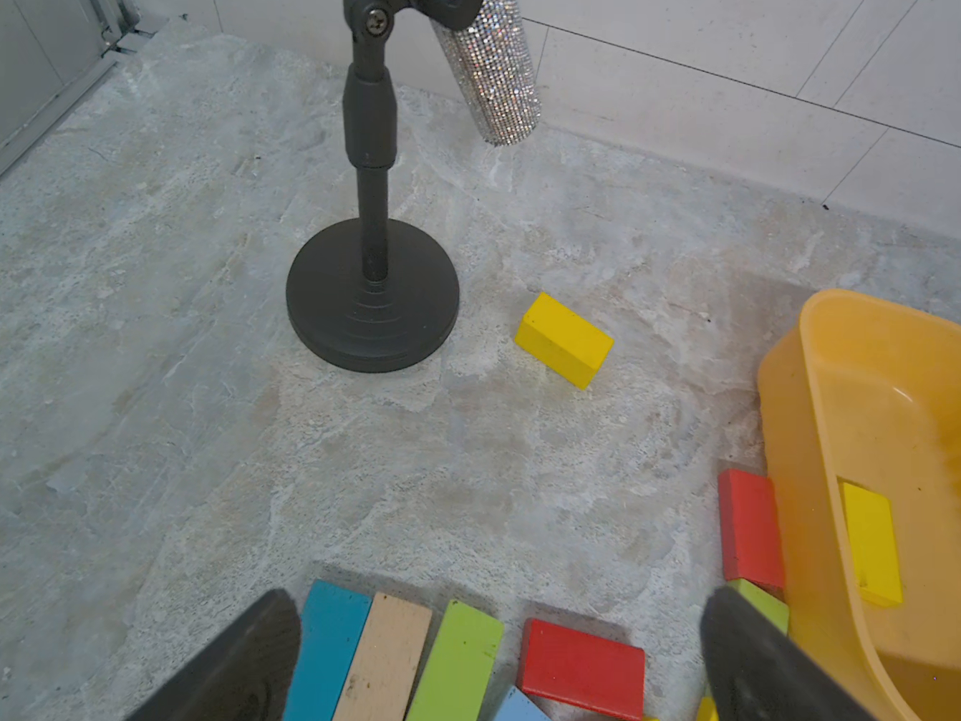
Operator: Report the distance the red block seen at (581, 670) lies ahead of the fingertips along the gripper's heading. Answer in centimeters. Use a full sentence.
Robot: In the pointing direction, the distance still to close between the jaws and the red block seen at (581, 670) is 7.1 cm.
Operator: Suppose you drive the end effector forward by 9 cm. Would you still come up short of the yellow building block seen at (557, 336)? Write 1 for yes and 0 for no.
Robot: 1
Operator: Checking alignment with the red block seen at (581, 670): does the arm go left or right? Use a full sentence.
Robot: Measured against the claw, the red block seen at (581, 670) lies right.
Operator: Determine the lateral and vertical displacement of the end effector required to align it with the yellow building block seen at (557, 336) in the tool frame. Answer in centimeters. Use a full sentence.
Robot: Aligning the claw with the yellow building block seen at (557, 336) in the end effector's frame takes 3.4 cm right and 5.1 cm down.
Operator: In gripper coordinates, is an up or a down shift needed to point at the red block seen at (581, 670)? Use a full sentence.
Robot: In the end effector's frame, pointing straight at the red block seen at (581, 670) requires the gripper to move down.
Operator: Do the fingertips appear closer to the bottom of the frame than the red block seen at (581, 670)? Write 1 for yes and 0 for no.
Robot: 0.
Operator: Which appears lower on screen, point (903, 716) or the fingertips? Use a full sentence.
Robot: In the shot, point (903, 716) appears lower than the fingertips.
